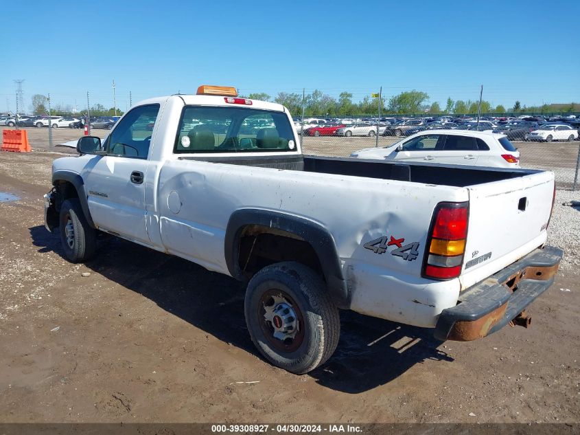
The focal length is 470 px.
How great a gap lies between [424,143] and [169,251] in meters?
10.1

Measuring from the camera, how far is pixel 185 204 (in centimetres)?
399

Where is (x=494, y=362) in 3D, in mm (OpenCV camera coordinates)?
(1601, 1133, 3701)

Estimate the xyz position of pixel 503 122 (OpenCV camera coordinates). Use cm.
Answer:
(2241, -995, 4966)

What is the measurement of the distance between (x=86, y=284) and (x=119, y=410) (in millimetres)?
2529

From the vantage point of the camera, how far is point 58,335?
13.4ft

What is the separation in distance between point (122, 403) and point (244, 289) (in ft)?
7.07

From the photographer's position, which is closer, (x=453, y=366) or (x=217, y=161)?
(x=453, y=366)

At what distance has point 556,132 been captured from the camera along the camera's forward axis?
33781 millimetres

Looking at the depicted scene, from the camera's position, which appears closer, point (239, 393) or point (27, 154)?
point (239, 393)

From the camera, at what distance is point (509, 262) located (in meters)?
3.31

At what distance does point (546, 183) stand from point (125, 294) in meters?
4.08

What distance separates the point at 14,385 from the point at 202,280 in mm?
2298

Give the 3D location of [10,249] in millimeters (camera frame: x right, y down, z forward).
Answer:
(-3763, 435, 6371)

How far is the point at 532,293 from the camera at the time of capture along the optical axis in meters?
3.38

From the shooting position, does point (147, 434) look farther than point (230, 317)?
No

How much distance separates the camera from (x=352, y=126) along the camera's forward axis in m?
38.2

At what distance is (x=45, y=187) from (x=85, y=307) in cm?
807

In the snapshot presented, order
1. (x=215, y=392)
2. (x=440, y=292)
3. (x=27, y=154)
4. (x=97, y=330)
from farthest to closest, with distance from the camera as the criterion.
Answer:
(x=27, y=154)
(x=97, y=330)
(x=215, y=392)
(x=440, y=292)

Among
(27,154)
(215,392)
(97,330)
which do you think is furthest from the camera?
(27,154)

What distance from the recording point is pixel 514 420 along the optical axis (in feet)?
9.84

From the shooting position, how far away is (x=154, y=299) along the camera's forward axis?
487 cm

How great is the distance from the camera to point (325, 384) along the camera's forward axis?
11.2ft
